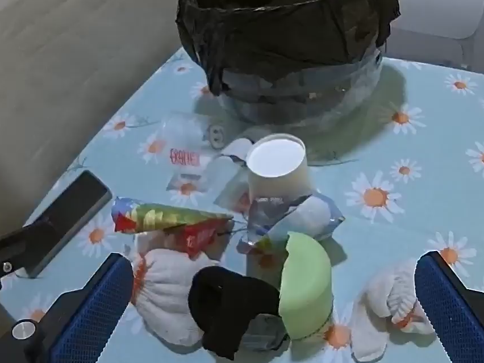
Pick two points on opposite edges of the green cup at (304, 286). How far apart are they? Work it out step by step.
Actual size ≈ 3.7 cm
Opposite edges: (279, 285), (332, 288)
Apparent size = √((332 − 279)² + (288 − 285)²) = 53 px
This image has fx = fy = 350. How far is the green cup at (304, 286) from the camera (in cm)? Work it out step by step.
Depth = focal length × actual size / apparent size = 350 × 3.7 / 53 = 24.4 cm
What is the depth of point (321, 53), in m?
0.331
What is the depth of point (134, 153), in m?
0.481
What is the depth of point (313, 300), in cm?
22.6
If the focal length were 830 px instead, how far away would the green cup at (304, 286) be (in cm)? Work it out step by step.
Depth = focal length × actual size / apparent size = 830 × 3.7 / 53 = 57.9 cm
